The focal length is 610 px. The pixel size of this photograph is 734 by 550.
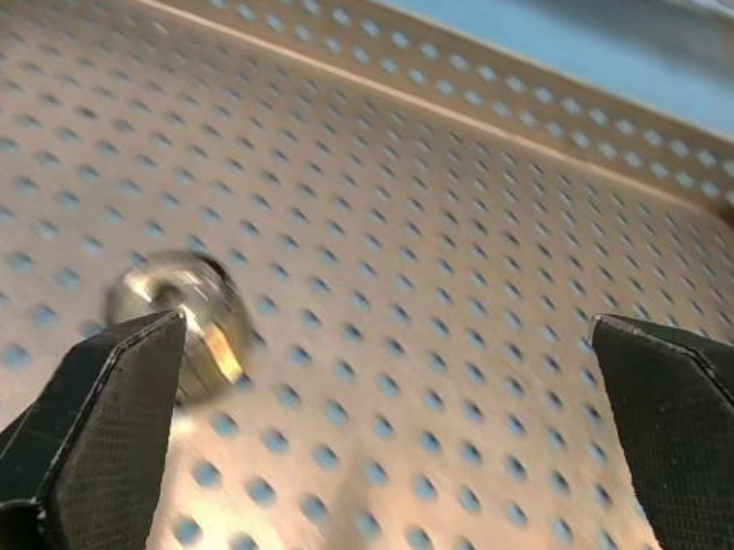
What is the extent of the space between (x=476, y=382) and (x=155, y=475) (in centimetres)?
14.7

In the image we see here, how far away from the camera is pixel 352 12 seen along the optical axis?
0.287 metres

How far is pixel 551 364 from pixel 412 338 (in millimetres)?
58

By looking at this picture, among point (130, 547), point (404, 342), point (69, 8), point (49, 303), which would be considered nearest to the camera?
point (130, 547)

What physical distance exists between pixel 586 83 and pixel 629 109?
2.7 centimetres

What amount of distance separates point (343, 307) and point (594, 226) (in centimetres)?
15.4

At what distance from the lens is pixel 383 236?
0.244 metres

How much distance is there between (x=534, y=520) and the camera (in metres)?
0.186

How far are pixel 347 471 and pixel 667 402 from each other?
0.356 ft

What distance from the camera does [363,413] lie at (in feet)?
0.617

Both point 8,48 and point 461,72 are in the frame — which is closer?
point 8,48

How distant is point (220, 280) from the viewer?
0.187 m

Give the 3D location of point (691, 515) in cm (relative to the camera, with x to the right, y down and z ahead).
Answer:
(4.0, 3.0, 7.8)

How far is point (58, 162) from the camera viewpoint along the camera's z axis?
20.9cm

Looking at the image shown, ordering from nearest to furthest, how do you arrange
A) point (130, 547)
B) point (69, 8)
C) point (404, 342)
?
point (130, 547)
point (404, 342)
point (69, 8)

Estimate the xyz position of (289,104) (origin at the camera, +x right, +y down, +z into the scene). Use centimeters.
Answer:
(-3.6, -7.9, 27.8)

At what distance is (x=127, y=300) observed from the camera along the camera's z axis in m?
0.178

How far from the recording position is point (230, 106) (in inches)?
10.33

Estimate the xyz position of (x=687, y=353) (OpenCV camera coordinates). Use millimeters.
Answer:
(41, 10, 81)

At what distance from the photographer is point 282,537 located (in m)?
0.155

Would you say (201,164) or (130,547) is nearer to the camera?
(130,547)

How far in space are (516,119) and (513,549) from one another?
219 mm

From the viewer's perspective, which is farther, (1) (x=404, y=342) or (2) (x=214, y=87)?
(2) (x=214, y=87)
